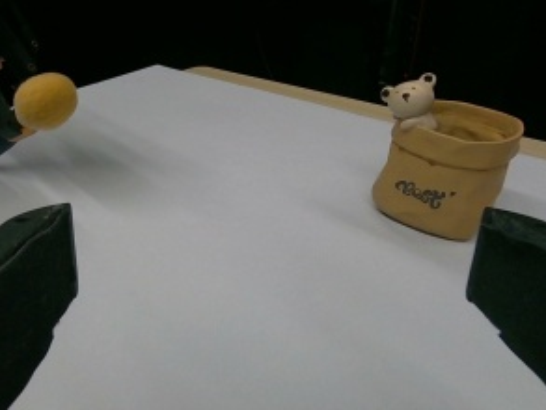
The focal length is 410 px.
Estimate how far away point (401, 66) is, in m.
1.694
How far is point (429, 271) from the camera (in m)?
0.256
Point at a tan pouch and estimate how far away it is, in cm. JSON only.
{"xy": [440, 179], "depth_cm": 26.2}
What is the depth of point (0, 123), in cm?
31.5
